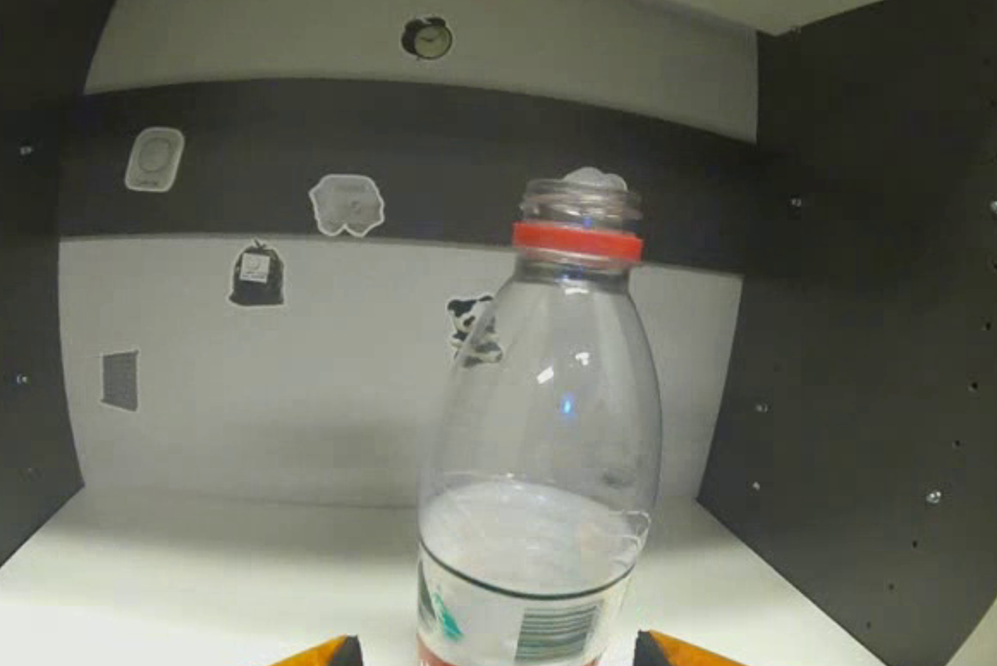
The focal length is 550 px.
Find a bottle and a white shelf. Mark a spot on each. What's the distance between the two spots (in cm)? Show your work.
Bottle: at (533, 494), depth: about 11.9 cm
White shelf: at (155, 613), depth: about 22.2 cm
Difference across the image: about 21.4 cm
Depth difference = 22.2 - 11.9 = 10.3 cm
Straight-line distance = sqrt(difference across the image^2 + depth difference^2) = sqrt(21.4^2 + 10.3^2) = 23.7 cm
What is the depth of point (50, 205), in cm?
25.4
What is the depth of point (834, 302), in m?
0.282
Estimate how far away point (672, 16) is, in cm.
31.1
